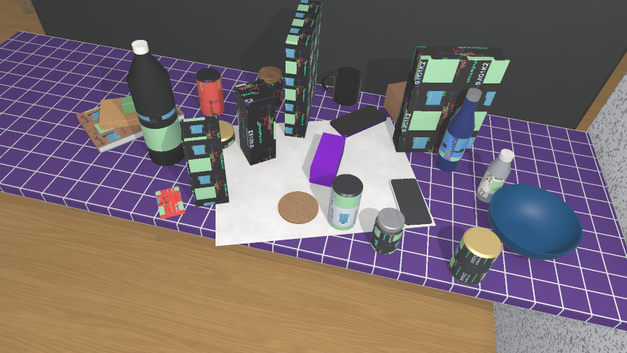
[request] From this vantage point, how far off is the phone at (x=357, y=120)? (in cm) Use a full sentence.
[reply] The z-distance from the camera to the phone at (x=357, y=120) is 122.6 centimetres.
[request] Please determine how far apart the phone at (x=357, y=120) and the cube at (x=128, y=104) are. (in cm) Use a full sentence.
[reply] From the phone at (x=357, y=120) to the cube at (x=128, y=104) it is 61.7 centimetres.
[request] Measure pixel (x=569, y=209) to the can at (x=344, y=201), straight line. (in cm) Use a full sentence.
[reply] Going straight from pixel (x=569, y=209) to the can at (x=344, y=201) covers 51.1 centimetres.
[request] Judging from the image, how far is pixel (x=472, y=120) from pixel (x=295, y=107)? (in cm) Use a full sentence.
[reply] The distance separating pixel (x=472, y=120) and pixel (x=295, y=107) is roughly 43.0 centimetres.
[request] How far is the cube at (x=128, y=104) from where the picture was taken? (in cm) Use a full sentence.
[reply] In camera coordinates, the cube at (x=128, y=104) has a depth of 112.6 centimetres.
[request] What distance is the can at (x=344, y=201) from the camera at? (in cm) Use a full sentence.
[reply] The photo places the can at (x=344, y=201) at a depth of 89.4 centimetres.
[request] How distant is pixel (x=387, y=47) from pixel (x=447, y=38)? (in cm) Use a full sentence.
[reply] As the crow flies, pixel (x=447, y=38) to pixel (x=387, y=47) is 17.8 centimetres.
